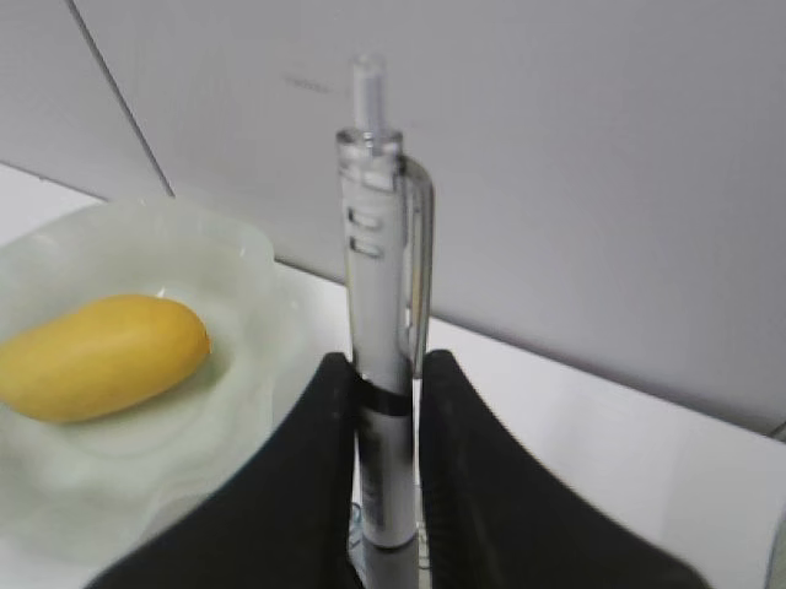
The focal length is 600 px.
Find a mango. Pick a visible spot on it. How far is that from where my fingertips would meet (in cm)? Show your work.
Where the fingertips would meet: pixel (389, 397), depth ≈ 12.1 cm
Mango: pixel (124, 349), depth ≈ 32.2 cm
Ahead = object depth − fingertip depth = 32.2 − 12.1 = 20.1 cm
Right of the fingertips ≈ -14.3 cm
Down from the fingertips ≈ 1.6 cm
Distance = √(ahead² + right² + down²) = √(20.1² + (-14.3)² + 1.6²) = 24.7 cm
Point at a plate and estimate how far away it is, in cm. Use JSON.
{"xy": [89, 487], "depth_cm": 32.6}
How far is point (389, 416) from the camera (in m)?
0.11
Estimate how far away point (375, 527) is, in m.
0.12
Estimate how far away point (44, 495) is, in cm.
31.5
